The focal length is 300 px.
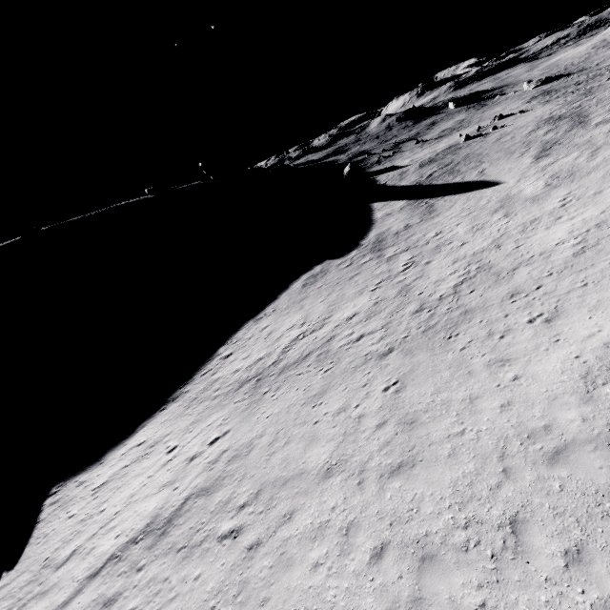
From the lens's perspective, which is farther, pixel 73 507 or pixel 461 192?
pixel 461 192

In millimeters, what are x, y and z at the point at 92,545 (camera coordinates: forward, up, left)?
(13828, -10911, 9615)

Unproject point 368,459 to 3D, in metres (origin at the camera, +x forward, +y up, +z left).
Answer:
(10.40, -5.28, -2.16)

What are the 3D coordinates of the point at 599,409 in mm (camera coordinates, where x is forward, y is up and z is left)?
(8383, -2868, -8108)

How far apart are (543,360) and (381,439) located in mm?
6275

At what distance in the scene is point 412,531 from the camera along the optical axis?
310 inches

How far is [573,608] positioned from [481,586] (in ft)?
4.89

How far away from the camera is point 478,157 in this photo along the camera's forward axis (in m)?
41.2

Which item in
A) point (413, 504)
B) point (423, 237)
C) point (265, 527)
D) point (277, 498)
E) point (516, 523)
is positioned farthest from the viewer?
point (423, 237)

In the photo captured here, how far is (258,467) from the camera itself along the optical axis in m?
12.6

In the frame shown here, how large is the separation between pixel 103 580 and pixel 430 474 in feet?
42.7

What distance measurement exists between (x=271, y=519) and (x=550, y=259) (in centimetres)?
1801

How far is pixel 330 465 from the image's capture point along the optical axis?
1096 centimetres

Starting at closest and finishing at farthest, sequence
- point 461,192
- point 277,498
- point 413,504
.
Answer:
1. point 413,504
2. point 277,498
3. point 461,192

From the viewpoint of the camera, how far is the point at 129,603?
403 inches

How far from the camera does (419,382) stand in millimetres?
12406

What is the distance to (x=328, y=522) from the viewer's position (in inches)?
360

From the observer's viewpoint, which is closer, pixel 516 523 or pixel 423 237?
pixel 516 523

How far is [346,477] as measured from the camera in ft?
33.6

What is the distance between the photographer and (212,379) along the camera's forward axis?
23.1m

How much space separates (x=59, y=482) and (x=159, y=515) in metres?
12.1

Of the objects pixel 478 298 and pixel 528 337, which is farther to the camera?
pixel 478 298

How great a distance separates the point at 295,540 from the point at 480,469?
5.77 metres
